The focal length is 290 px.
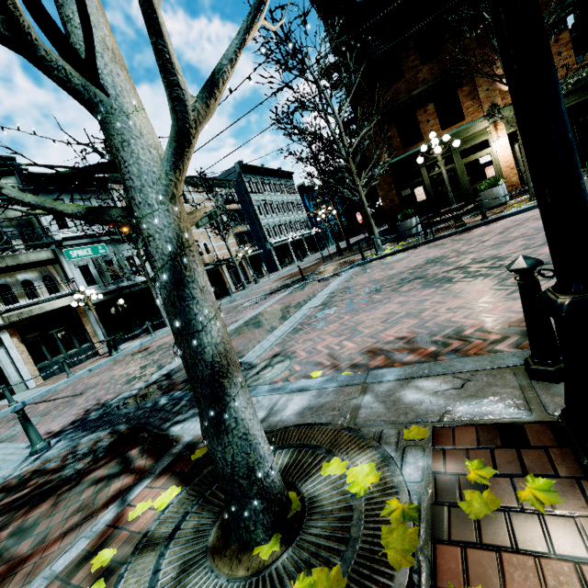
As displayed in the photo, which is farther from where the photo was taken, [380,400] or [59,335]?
[59,335]

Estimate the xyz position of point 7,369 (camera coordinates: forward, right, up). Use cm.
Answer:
(1430, -1392, -369)

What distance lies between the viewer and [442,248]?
9359 mm

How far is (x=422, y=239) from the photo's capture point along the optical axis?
12375mm

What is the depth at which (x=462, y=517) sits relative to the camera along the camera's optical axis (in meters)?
1.45

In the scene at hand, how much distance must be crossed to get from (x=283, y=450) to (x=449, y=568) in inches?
53.7

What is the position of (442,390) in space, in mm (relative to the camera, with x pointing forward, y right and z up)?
(2379, 1201, -784)

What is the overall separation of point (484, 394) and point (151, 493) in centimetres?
286

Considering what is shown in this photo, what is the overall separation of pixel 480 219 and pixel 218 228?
18.4 m

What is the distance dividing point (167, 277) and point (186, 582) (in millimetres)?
1690

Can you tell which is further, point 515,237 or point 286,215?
point 286,215

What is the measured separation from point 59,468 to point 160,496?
113 inches

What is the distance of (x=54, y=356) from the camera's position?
16.1 metres

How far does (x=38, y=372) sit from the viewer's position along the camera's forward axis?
49.5ft

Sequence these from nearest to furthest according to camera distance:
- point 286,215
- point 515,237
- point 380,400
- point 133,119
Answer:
point 133,119
point 380,400
point 515,237
point 286,215

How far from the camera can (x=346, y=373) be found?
11.8ft

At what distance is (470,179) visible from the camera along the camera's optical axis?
21828 millimetres

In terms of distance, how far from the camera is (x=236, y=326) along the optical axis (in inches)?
388

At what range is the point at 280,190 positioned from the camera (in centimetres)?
4269

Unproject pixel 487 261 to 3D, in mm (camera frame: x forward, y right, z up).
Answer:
(6020, 3960, 668)

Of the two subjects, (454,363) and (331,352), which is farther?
(331,352)

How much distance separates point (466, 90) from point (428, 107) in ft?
5.15

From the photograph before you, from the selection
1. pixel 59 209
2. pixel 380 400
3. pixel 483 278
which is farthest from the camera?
pixel 483 278
